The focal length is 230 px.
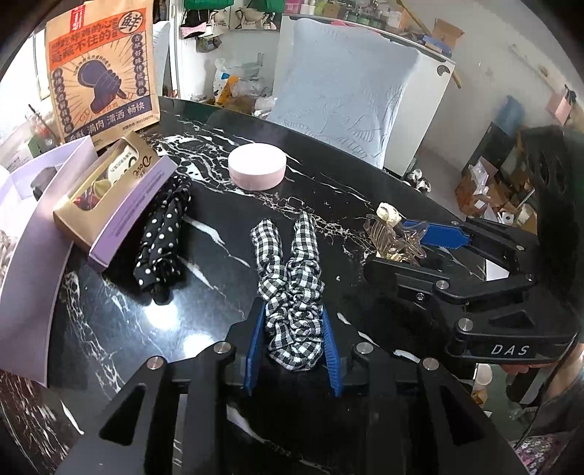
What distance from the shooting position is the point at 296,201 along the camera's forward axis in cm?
18.4

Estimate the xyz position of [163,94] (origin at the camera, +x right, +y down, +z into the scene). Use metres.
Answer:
(-1.132, -1.362, 1.403)

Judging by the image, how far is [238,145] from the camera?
224mm

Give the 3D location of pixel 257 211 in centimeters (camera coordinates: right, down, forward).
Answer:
(-2.6, -2.8, 17.3)

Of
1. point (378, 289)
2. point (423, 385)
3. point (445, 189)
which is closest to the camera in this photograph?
point (423, 385)

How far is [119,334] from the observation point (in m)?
0.104

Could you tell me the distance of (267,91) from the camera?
1519 mm

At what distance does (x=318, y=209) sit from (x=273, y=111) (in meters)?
0.685

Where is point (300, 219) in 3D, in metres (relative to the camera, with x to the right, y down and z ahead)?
(0.007, -0.019, 0.148)

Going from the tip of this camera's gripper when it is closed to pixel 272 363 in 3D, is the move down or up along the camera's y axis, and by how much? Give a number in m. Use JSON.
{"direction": "down", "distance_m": 0.029}

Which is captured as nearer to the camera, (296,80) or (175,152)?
(175,152)

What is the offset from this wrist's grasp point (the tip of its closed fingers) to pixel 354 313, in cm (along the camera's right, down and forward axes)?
(4.1, 0.7, 0.5)

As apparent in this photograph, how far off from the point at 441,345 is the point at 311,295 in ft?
0.368

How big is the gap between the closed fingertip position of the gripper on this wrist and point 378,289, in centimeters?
6.4

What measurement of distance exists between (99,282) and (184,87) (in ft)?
6.916

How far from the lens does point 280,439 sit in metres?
0.087

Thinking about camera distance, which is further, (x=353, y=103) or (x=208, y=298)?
(x=353, y=103)

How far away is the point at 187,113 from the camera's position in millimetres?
273

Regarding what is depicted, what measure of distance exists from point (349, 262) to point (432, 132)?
2.448m

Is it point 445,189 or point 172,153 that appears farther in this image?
point 445,189

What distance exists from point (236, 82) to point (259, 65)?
36.3 cm

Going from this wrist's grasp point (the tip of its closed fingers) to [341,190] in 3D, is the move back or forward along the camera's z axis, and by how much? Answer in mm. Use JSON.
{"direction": "forward", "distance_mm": 71}

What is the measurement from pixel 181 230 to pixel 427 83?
4.912 ft

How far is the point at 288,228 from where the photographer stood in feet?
0.549

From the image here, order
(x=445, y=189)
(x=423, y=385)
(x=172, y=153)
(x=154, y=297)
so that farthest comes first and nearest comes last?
(x=445, y=189) > (x=172, y=153) > (x=154, y=297) > (x=423, y=385)

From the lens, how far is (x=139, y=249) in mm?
117

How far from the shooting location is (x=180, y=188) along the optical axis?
0.147m
